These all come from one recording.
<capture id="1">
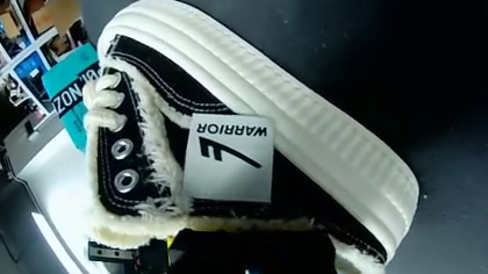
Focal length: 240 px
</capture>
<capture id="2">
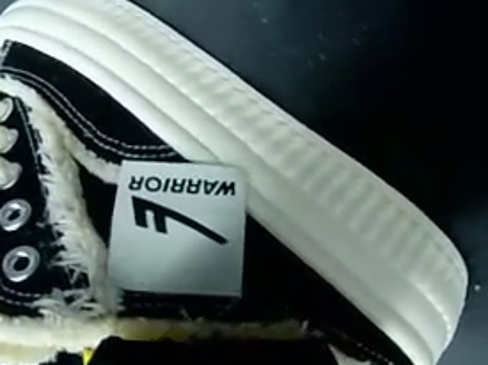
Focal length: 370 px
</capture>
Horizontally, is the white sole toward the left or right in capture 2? right
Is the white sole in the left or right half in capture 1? right
